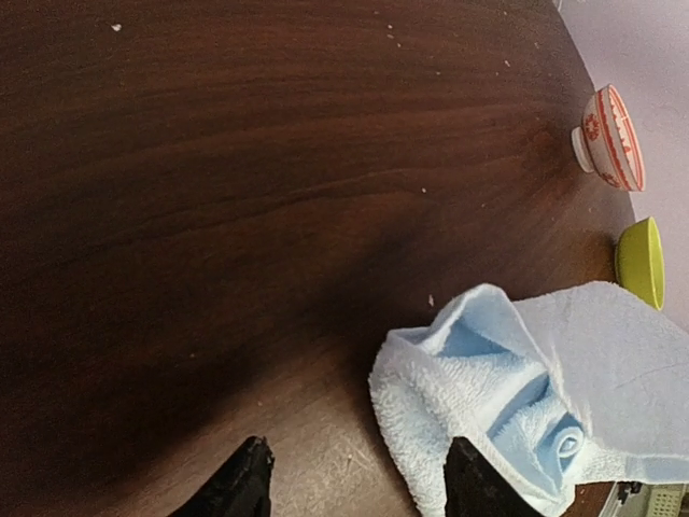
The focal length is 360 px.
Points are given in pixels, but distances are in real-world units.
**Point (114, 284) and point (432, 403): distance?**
11.2 cm

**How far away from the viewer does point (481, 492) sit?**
6.3 cm

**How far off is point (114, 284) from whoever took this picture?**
9.4 cm

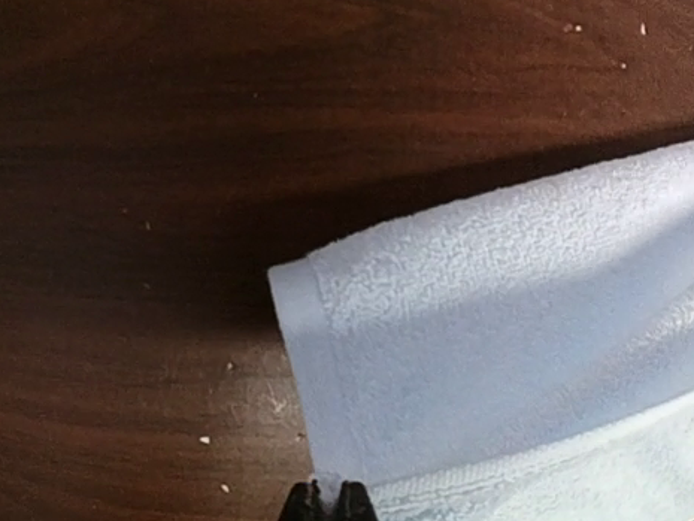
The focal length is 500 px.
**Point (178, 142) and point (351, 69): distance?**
6.2 cm

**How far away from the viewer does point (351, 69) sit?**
15.8 cm

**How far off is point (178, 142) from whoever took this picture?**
15.4 cm

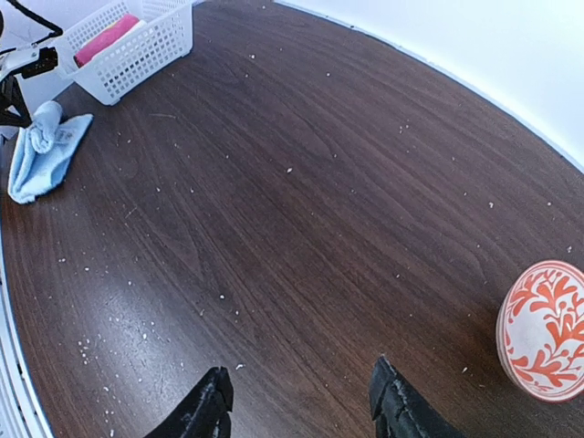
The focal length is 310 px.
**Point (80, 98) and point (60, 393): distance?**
54.2 cm

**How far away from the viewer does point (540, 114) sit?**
33.2 cm

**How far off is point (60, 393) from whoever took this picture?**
23.4 cm

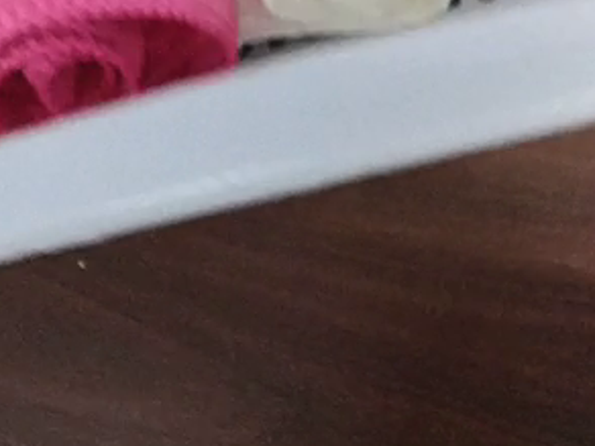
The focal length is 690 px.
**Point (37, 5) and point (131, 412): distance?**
10.7 cm

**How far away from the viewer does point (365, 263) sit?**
17.0 cm

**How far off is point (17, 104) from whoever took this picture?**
14.4 cm

